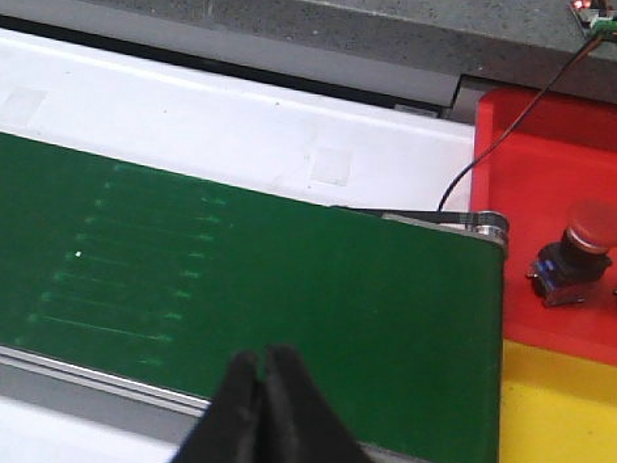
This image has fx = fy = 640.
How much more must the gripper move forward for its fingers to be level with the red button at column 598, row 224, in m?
0.275 meters
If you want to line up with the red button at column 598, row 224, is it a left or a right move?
right
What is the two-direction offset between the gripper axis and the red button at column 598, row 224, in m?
right 0.210 meters, then down 0.070 meters
